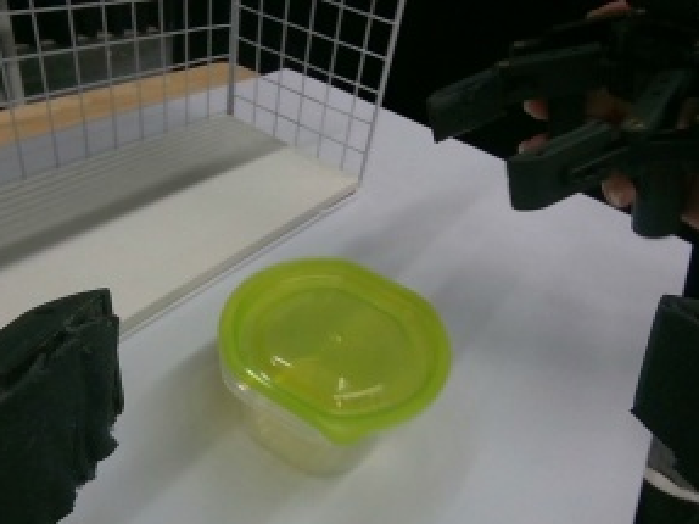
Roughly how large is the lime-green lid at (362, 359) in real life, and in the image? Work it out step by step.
True size ≈ 10.1 cm
Opposite edges: (241, 283), (429, 401)
Size in the image = √((429 - 241)² + (401 - 283)²) = 222 px
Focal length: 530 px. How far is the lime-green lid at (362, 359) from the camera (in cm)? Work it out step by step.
Depth = focal length · true size / size in the image = 530 · 10.1 / 222 = 24.1 cm
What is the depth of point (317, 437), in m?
0.201
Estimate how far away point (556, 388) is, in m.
0.324
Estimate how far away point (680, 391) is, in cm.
8.0
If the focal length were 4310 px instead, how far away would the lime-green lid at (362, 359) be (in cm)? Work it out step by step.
Depth = focal length · true size / size in the image = 4310 · 10.1 / 222 = 196.1 cm
